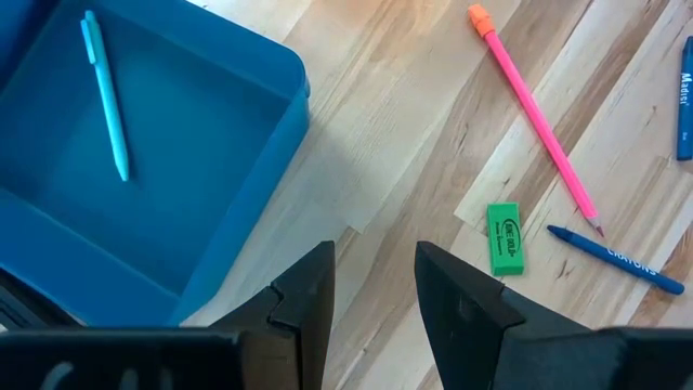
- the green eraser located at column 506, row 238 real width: 2.1 centimeters
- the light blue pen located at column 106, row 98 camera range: 26.3 centimeters
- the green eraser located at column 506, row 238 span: 4.8 centimeters
